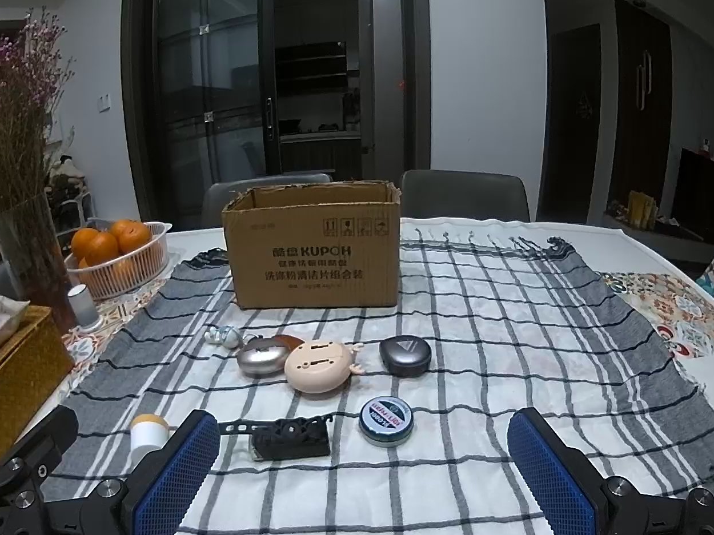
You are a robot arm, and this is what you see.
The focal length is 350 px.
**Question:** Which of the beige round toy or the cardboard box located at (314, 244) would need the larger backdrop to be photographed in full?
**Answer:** the cardboard box

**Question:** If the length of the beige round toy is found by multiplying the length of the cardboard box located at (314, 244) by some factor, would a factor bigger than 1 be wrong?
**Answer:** yes

